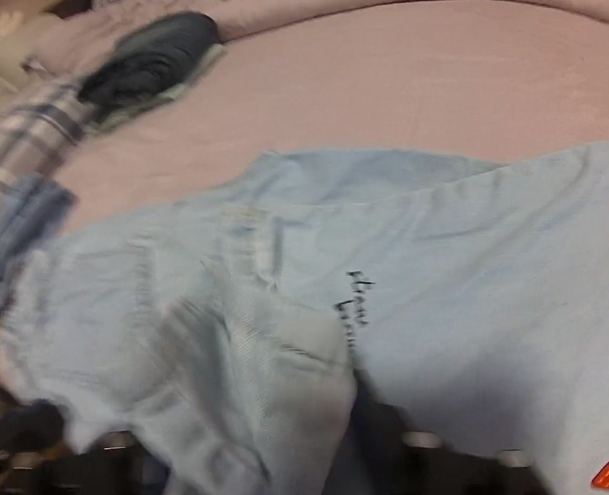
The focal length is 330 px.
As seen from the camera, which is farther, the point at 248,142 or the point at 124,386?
the point at 248,142

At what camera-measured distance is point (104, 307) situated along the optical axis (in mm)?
199

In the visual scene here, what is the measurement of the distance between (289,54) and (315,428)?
17.35 inches

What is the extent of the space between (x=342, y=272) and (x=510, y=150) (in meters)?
0.14

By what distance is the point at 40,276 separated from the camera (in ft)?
0.73

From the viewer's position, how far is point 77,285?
0.22 m

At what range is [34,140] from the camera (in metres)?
0.46

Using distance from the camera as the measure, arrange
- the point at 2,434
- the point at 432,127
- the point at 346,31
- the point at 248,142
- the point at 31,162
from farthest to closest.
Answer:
the point at 31,162
the point at 346,31
the point at 248,142
the point at 432,127
the point at 2,434

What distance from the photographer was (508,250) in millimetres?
142

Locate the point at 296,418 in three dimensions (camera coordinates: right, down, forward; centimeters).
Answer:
(-0.2, 6.6, 11.6)

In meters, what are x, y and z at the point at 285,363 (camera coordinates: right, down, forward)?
(-0.007, 0.048, 0.133)

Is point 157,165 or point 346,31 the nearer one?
point 157,165

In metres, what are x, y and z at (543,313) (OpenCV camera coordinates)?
(0.107, 0.025, 0.118)

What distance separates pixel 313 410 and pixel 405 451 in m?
0.05

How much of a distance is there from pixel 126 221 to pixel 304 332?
18.7 cm

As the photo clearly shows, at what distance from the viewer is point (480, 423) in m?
0.10

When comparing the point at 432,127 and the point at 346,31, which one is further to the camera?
the point at 346,31

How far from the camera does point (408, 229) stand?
15.9 centimetres

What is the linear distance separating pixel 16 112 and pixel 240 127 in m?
0.59

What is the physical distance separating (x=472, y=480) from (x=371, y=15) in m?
0.56

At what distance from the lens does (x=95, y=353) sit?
179 millimetres

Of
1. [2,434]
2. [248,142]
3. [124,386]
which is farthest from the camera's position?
[248,142]

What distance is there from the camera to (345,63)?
32.6 centimetres
